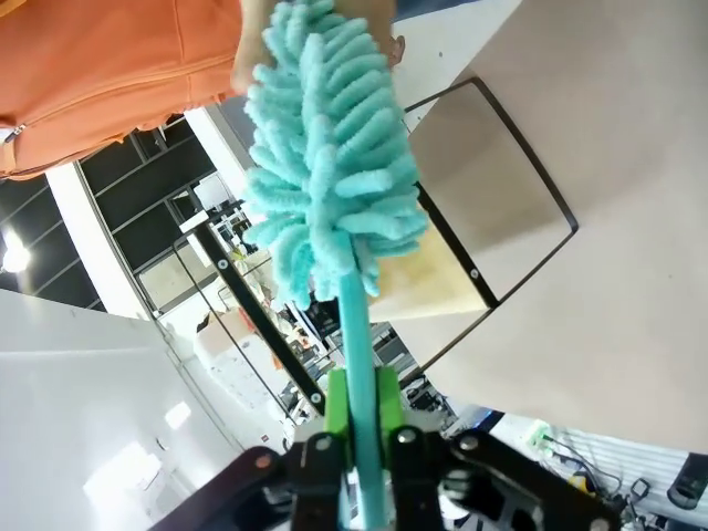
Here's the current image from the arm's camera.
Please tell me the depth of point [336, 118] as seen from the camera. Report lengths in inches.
I'd estimate 5.4 inches.
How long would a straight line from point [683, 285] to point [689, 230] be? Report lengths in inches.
That's roughly 2.6 inches.
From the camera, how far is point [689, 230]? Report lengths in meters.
Roughly 0.273 meters.
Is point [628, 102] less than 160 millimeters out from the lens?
No
